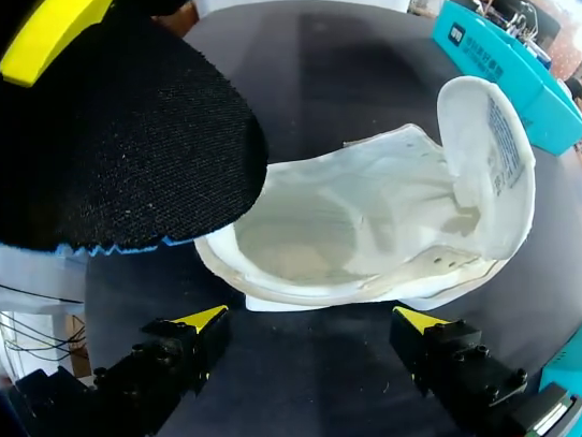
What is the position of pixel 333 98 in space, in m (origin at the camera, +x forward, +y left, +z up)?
(0.265, -0.053, 0.160)

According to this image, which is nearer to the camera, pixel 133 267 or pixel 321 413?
pixel 321 413

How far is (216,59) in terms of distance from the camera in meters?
0.323

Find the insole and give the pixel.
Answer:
(113, 146)

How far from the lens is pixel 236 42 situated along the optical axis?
1.134ft

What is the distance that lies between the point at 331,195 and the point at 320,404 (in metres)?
0.181

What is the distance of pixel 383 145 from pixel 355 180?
0.037 m

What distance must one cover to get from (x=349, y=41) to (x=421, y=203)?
0.376 meters

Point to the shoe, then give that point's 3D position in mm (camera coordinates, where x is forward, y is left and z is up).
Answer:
(381, 217), at (174, -74, 1)

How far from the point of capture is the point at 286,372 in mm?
163

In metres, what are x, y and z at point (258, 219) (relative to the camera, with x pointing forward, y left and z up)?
(0.176, 0.026, -0.001)

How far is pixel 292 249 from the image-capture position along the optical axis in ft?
0.597

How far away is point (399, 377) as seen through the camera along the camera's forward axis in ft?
0.499

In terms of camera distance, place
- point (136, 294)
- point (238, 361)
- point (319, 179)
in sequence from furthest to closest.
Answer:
point (136, 294)
point (238, 361)
point (319, 179)

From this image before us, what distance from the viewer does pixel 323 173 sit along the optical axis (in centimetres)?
13.6

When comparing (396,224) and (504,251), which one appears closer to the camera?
(504,251)

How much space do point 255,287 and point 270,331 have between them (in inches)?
3.85

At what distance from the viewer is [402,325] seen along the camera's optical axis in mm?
86

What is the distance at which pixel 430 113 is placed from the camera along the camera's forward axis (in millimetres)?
256
